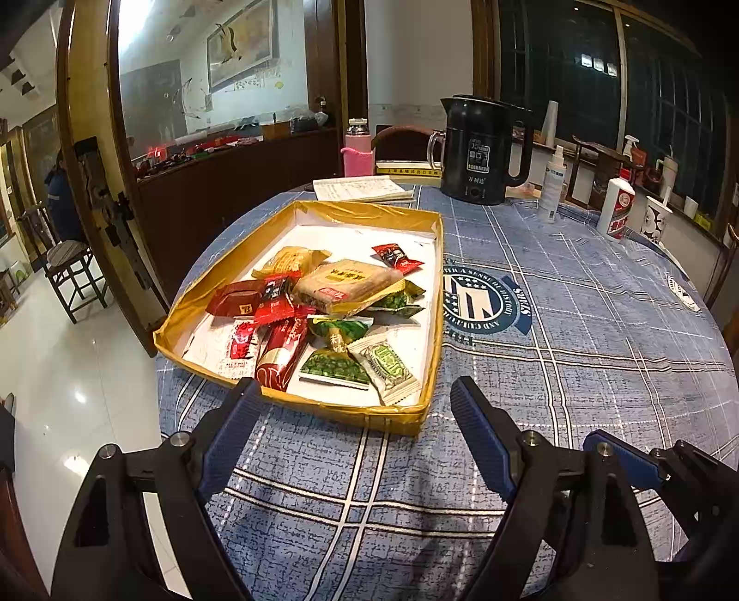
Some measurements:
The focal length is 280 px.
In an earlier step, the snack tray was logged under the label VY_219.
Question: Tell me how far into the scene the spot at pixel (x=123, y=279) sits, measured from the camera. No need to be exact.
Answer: About 100 cm.

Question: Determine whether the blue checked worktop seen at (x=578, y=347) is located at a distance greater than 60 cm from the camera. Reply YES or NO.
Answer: NO.

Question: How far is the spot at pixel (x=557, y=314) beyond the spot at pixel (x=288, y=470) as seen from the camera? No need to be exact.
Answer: About 11 cm.

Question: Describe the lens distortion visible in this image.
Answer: Strong wide-angle, fisheye-like curvature

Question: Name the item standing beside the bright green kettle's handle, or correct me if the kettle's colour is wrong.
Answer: The kettle is black, not green

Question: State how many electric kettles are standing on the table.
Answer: One kettle

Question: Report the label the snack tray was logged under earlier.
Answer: The snack tray was logged under the label VY_219.

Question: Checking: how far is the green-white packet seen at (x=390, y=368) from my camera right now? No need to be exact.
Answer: About 20 cm.

